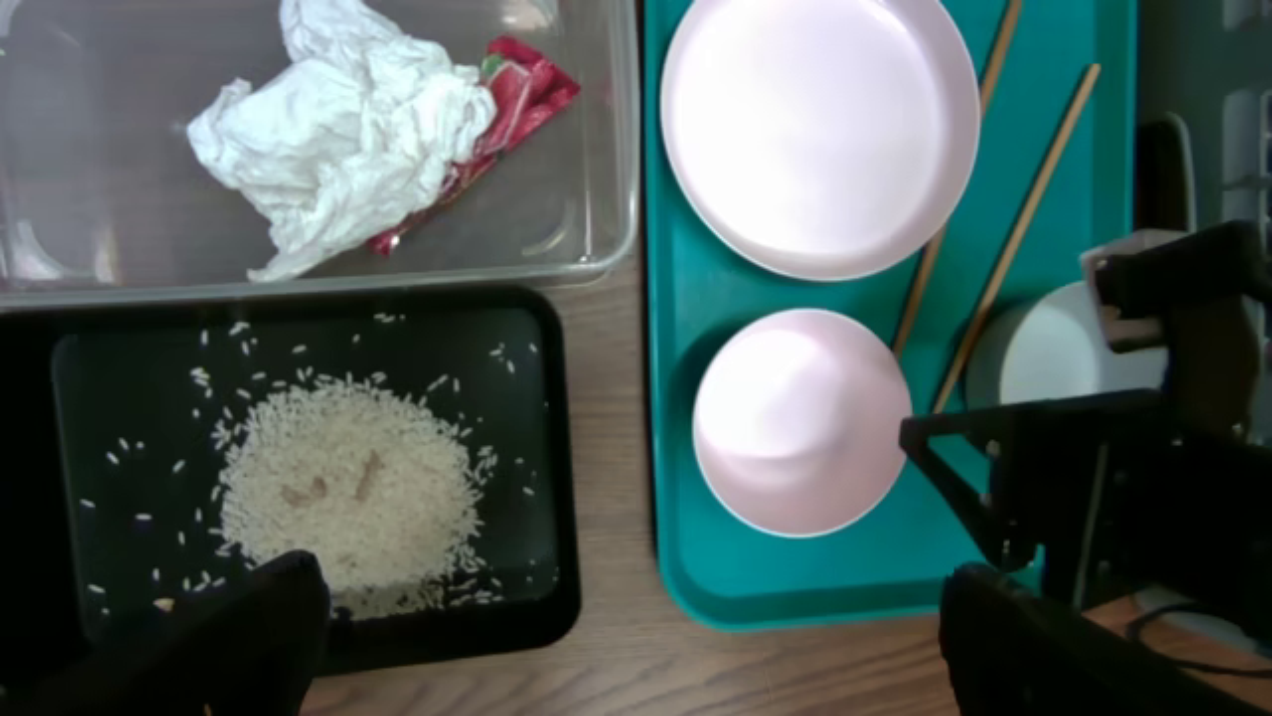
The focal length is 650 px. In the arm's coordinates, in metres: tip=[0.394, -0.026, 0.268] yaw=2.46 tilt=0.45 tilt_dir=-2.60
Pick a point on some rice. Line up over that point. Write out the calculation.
Rice: at (332, 496)
Spot straight below the gripper: (558, 406)
Error right in the image ≈ -0.122 m
Error up in the image ≈ -0.048 m
Image right, in the arm's axes = (cos(yaw), sin(yaw)) = (cos(2.46), sin(2.46)) = (-0.777, 0.630)
Image up, in the arm's axes = (-sin(yaw), cos(yaw)) = (-0.630, -0.777)
Move = error right · image right + error up · image up = -0.122 · (-0.777, 0.630) + (-0.048) · (-0.630, -0.777) = (0.125, -0.040) m
New position = tip + move = (0.394, -0.026) + (0.125, -0.040) = (0.519, -0.066) m
Distance to move = √(0.125² + (-0.040)²) = 0.131 m
Already lined up (within 0.02 m)? 0.131 ≥ 0.02, so no
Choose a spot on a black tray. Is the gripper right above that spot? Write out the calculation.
Black tray: at (104, 360)
Spot straight below the gripper: (558, 406)
Error right in the image ≈ -0.232 m
Error up in the image ≈ 0.024 m
Image right, in the arm's axes = (cos(yaw), sin(yaw)) = (cos(2.46), sin(2.46)) = (-0.777, 0.630)
Image up, in the arm's axes = (-sin(yaw), cos(yaw)) = (-0.630, -0.777)
Move = error right · image right + error up · image up = -0.232 · (-0.777, 0.630) + 0.024 · (-0.630, -0.777) = (0.165, -0.165) m
New position = tip + move = (0.394, -0.026) + (0.165, -0.165) = (0.559, -0.191) m
Distance to move = √(0.165² + (-0.165)²) = 0.233 m
Lined up (within 0.02 m)? 0.233 ≥ 0.02, so no
